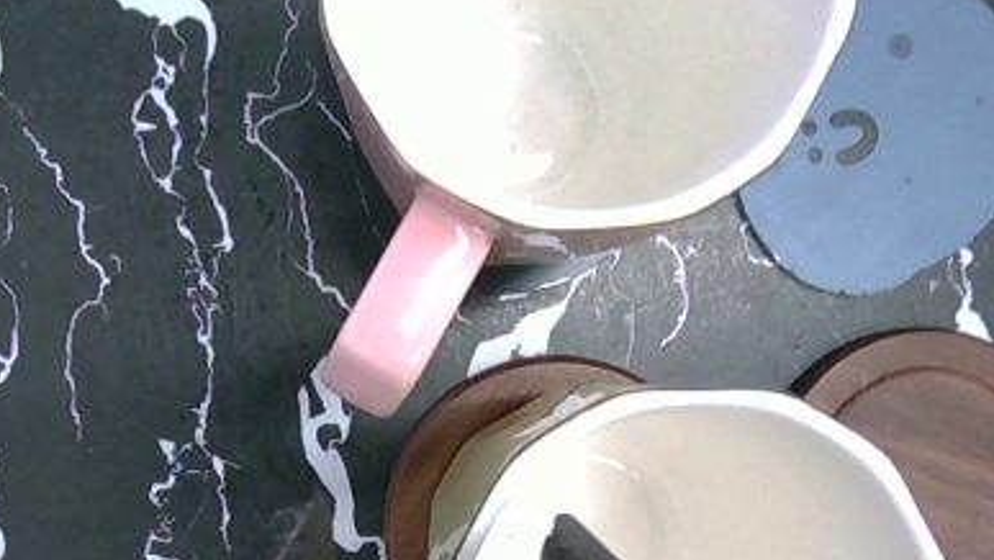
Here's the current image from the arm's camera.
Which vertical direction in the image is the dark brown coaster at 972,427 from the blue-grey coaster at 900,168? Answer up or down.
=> down
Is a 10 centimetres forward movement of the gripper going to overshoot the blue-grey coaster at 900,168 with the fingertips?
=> No
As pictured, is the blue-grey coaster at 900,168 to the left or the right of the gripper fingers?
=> right
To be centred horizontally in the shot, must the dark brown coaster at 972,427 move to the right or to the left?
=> left
